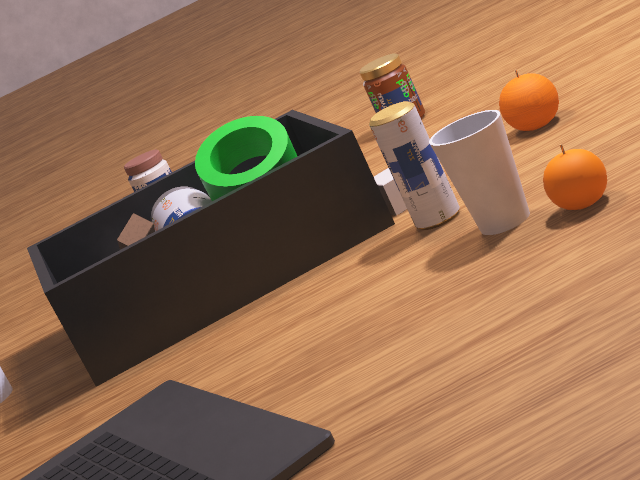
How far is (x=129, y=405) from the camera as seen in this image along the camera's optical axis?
54.66 inches

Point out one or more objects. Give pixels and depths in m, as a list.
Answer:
- can (414, 165): 1.449 m

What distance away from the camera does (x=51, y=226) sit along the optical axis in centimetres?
236.8

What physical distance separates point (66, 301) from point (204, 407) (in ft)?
0.90

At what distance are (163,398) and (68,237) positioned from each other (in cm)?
43.2

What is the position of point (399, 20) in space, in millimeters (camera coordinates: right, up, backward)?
(158, 438, -2716)

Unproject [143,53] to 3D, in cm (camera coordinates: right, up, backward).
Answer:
(-52.9, 55.9, -408.6)

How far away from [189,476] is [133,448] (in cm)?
12.6

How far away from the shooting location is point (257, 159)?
5.728 feet

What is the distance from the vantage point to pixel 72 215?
2.38 m

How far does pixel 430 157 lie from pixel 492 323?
0.32 m

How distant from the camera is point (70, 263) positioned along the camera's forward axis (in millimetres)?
1704

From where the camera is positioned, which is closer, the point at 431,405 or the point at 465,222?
the point at 431,405

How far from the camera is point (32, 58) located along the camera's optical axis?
4.73m

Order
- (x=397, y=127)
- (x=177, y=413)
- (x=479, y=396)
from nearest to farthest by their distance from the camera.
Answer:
(x=479, y=396) < (x=177, y=413) < (x=397, y=127)

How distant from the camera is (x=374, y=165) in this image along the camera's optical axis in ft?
5.95

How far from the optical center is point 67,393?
4.949ft

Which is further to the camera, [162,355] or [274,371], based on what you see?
[162,355]
